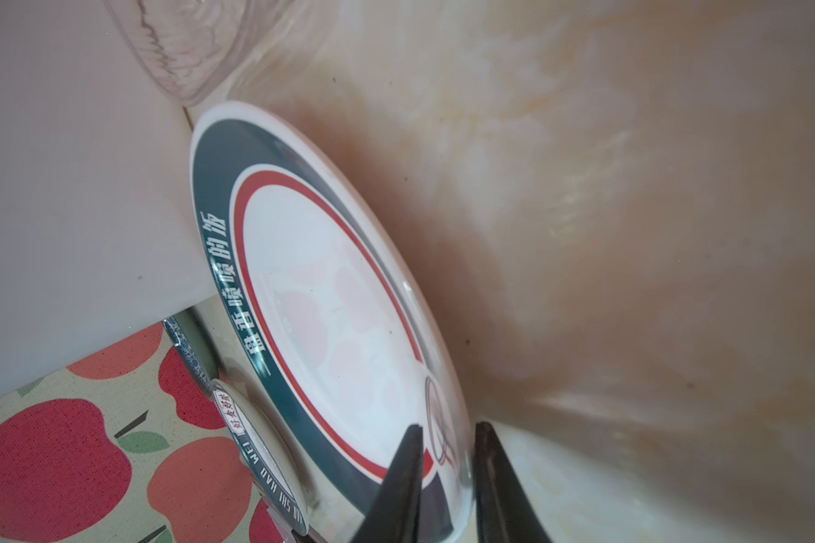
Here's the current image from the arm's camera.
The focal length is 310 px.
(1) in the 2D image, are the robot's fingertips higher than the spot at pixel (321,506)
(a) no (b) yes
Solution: (b)
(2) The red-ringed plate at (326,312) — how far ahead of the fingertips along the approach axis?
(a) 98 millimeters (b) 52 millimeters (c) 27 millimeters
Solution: (b)
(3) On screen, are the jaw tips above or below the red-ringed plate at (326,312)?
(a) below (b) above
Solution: (a)
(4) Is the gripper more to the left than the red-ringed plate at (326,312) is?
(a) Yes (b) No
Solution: (b)
